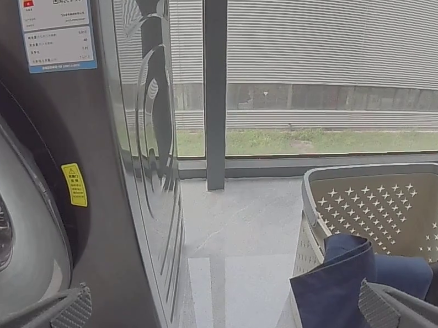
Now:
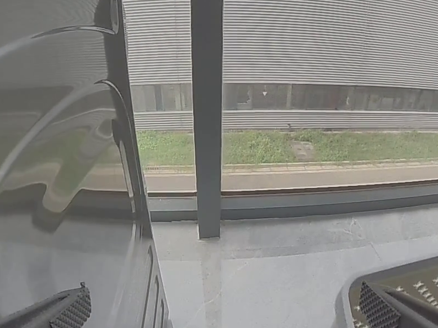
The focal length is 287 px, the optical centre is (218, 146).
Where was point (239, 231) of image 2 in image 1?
[240, 186]
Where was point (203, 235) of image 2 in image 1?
[211, 188]
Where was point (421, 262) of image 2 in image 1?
[363, 169]
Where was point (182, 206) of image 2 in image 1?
[194, 166]
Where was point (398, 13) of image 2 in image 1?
[365, 11]
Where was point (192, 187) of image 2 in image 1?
[201, 154]
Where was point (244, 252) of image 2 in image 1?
[243, 200]
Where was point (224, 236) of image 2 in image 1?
[228, 188]
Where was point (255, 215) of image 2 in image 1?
[252, 174]
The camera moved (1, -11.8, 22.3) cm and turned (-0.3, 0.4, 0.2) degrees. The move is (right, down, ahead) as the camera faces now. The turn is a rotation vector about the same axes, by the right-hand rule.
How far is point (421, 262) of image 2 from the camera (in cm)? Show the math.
In image 1: (363, 169)
Lens distortion: too large to triangulate
Estimated depth ≈ 33.4 cm
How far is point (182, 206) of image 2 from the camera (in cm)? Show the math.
In image 1: (194, 166)
Lens distortion: small
With the camera's turn undone = (194, 166) rotated by (0.3, -0.4, -0.2) degrees = (192, 165)
Shift in y = 165 - 206 = -41 px
Pixels from centre = 165 - 146 = 19 px
Depth = (focal length * move down - pixels from centre * move ahead) / shift = (287 * (-11.8) - 19 * 22.3) / (-41) = (-3386.6 - 423.7) / (-41) = -3810.3 / (-41) = 92.9 cm
